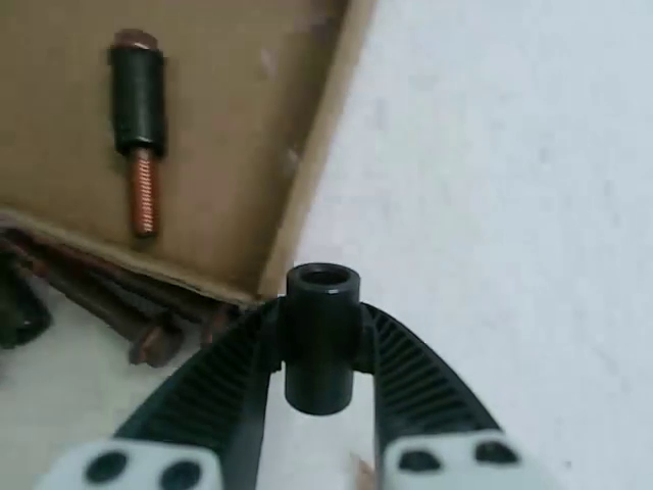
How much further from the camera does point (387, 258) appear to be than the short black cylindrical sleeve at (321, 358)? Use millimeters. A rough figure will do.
About 62 millimeters

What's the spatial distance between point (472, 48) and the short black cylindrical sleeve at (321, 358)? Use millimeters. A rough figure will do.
About 151 millimeters

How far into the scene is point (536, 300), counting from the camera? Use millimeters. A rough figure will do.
About 180 millimeters

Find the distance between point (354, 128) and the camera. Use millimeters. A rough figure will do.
About 189 millimeters

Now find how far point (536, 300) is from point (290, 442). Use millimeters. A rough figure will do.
About 107 millimeters

